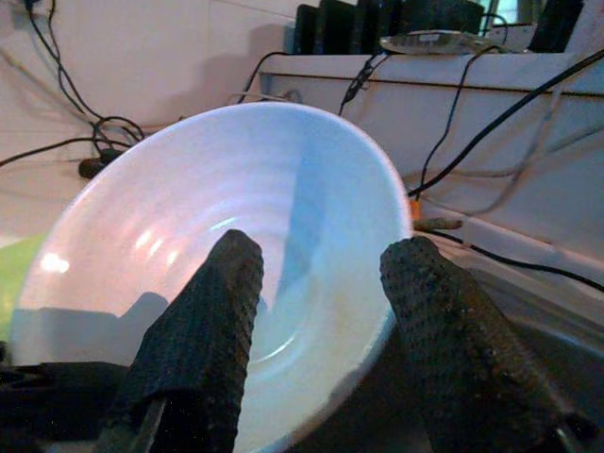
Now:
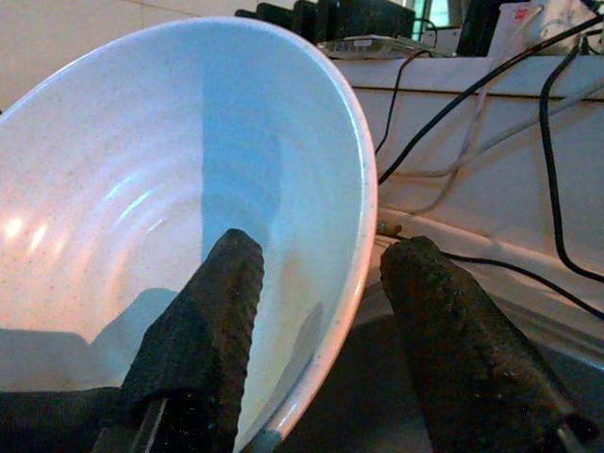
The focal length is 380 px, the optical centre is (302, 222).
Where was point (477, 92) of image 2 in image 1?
[549, 91]
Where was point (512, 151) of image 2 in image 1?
[586, 154]
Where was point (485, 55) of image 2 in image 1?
[562, 51]
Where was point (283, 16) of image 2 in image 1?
[346, 12]
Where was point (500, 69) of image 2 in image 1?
[578, 66]
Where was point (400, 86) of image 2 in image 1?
[465, 83]
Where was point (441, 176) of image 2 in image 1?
[503, 177]
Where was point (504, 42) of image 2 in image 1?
[585, 38]
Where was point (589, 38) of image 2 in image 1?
out of view
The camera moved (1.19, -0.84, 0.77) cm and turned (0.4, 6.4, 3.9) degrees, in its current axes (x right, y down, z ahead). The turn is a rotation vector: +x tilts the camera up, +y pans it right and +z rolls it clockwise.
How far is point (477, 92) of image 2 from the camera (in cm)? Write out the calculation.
Match in image 1: (549, 91)
Lens distortion: small
Corrected for the turn = (549, 91) rotated by (-0.4, -6.4, -3.9) degrees = (483, 88)
Parallax in x = 483 − 477 = 6 px, too small to triangulate
Depth by eye ≈ 40.1 cm
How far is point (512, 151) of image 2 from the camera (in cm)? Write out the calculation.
Match in image 1: (586, 154)
Lens distortion: small
Corrected for the turn = (586, 154) rotated by (-0.4, -6.4, -3.9) degrees = (520, 145)
Parallax in x = 520 − 512 = 8 px, too small to triangulate
Depth by eye ≈ 39.4 cm
